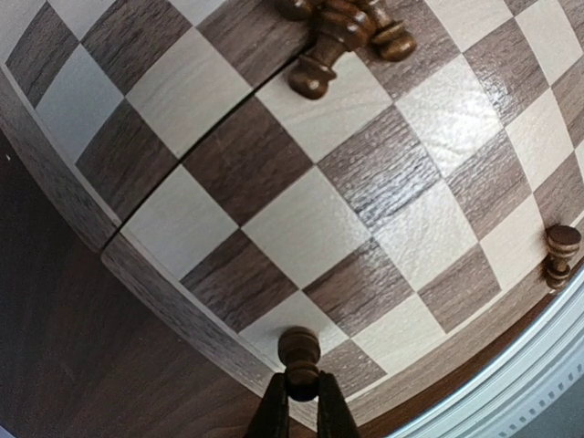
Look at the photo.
distance camera the surface at [75, 164]
Give it in inches. Digits only.
Answer:
3.4
Tell me if the surface at [193, 145] is beyond 8.5 in from the camera.
Answer:
No
How far back from the lens is the surface at [258, 64]? Give it in inches. Digits only.
Answer:
3.1
Estimate the real-world distance between the surface at [258, 64] and the surface at [75, 164]. Give it in inches. Digits only.
Answer:
2.8
how about the surface at [398, 64], is it farther than 2 in from the camera
Answer:
Yes
Is the surface at [69, 52] at less than 2 in from the camera?
Answer:
No
How much distance lies between the surface at [530, 57] and the surface at [130, 89], point to point? Give it in inches. Digits only.
Answer:
5.4
